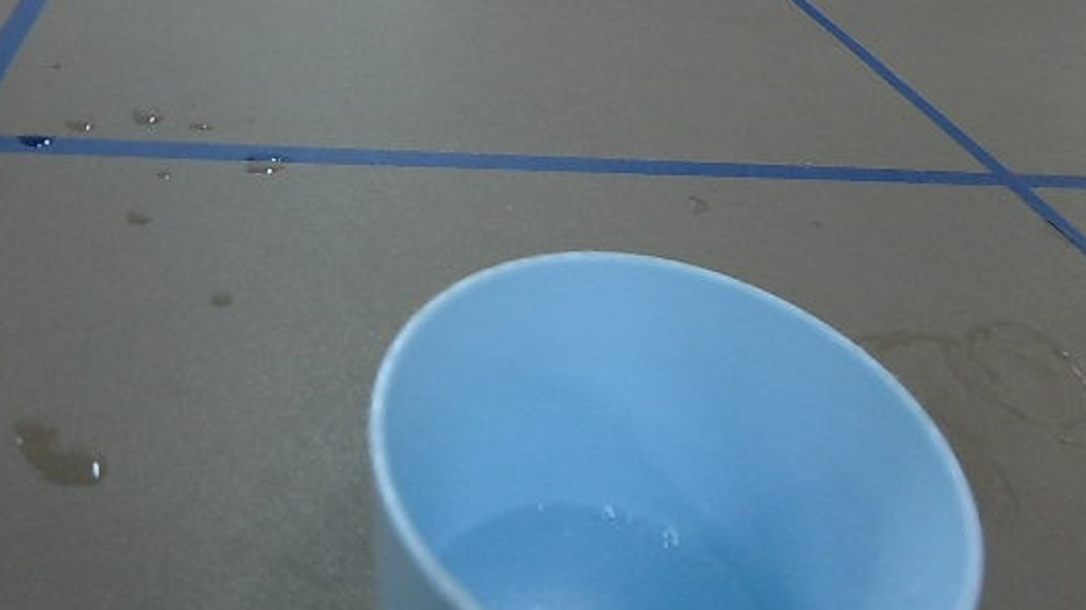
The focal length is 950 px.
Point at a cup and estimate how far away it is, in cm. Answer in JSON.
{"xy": [648, 475], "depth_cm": 16.8}
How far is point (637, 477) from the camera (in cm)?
16.8
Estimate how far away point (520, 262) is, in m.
0.144
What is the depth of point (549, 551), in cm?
17.0
